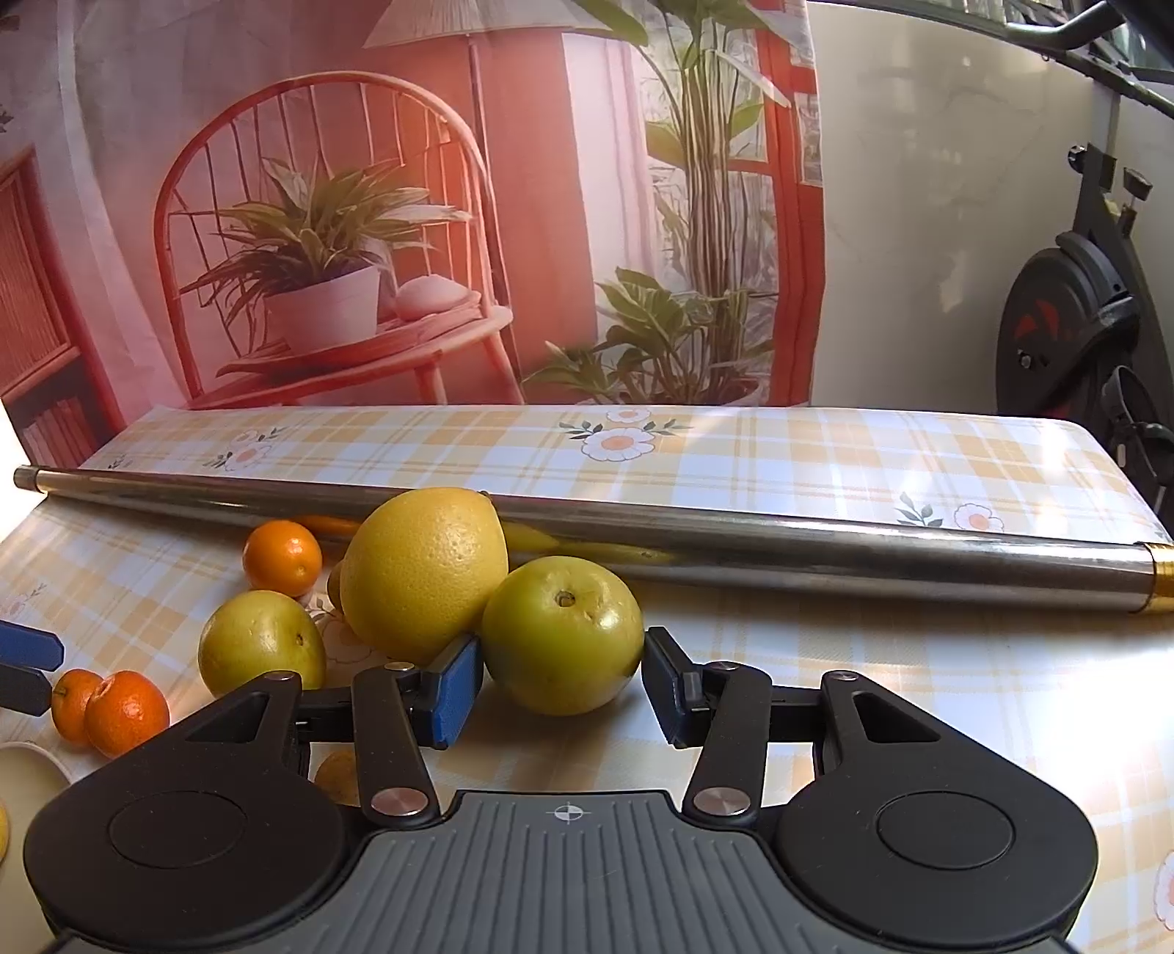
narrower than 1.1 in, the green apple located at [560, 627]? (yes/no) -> no
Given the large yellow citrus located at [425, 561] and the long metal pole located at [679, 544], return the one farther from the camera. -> long metal pole
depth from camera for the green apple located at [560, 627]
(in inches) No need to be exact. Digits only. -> 5
